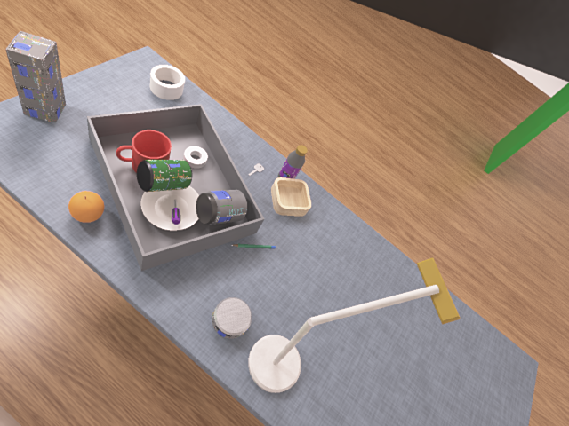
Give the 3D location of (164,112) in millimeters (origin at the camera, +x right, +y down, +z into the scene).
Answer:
(-327, -274, 1018)

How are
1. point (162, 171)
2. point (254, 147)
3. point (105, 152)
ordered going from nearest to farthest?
point (162, 171)
point (105, 152)
point (254, 147)

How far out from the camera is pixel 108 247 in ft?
2.754

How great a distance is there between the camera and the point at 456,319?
0.518 metres

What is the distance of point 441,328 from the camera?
1037 mm

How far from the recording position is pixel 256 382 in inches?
30.88

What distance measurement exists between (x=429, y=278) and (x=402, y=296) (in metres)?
0.052

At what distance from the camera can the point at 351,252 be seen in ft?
3.511

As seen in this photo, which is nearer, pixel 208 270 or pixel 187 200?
pixel 208 270

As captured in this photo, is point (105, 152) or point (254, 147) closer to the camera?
point (105, 152)

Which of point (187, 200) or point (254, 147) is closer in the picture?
point (187, 200)

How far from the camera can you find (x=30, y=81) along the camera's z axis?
85.6 cm

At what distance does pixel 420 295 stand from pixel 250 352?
43.6cm

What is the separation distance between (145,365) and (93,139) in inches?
35.56

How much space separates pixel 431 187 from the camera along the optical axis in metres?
2.575

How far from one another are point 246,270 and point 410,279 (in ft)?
1.613

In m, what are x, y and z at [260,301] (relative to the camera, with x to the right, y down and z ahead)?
(-0.056, 0.212, 0.897)

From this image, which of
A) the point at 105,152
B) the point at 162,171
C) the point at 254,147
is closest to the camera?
the point at 162,171

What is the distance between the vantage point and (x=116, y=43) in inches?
88.98

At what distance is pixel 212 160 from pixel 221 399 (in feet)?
3.101

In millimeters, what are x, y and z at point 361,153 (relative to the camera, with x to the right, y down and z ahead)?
(515, -402, 2511)

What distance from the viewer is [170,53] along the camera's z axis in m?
2.378

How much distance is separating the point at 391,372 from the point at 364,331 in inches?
4.44
